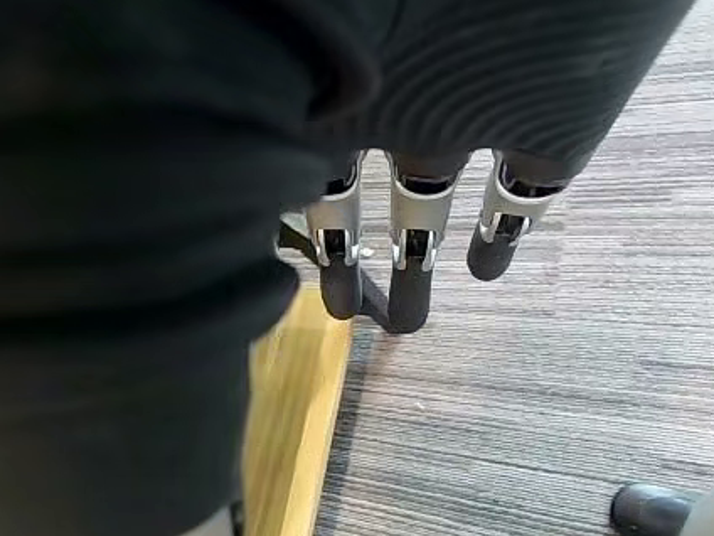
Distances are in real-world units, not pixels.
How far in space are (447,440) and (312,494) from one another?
16.5cm

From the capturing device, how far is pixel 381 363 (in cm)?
63.2

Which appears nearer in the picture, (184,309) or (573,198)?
(184,309)

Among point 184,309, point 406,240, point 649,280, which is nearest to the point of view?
point 184,309

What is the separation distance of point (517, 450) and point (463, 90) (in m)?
0.535

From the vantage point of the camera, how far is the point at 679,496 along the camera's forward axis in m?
0.449

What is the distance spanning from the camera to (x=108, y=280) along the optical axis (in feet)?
0.152

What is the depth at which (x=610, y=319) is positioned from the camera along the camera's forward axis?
1.782 feet

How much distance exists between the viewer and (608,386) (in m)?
0.517

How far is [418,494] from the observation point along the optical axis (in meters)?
0.550

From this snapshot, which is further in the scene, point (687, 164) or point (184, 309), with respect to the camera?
point (687, 164)

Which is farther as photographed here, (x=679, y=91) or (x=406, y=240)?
(x=679, y=91)

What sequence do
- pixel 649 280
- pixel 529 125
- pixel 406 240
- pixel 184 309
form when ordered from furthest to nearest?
pixel 649 280, pixel 406 240, pixel 529 125, pixel 184 309

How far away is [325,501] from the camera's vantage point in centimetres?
58.8

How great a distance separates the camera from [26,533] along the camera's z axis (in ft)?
0.166

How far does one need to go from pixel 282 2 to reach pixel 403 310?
0.146m

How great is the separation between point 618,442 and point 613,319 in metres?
0.132

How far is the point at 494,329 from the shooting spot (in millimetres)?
591

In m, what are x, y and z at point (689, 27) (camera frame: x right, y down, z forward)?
(0.408, -0.292, 0.645)

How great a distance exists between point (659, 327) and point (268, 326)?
56.9 centimetres

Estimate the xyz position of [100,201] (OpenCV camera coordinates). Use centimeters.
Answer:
(-2.1, -0.5, 4.3)

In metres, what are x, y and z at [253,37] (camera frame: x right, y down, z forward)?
(-0.008, -0.019, 0.045)
